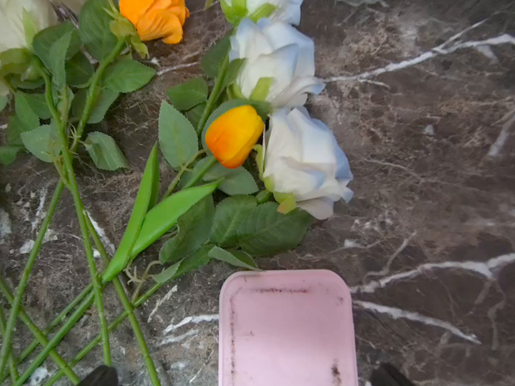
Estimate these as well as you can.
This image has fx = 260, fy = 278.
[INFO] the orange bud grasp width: 34 millimetres
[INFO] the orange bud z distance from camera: 194 millimetres
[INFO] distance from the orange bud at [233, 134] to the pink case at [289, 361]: 153 millimetres
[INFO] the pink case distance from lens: 176 millimetres
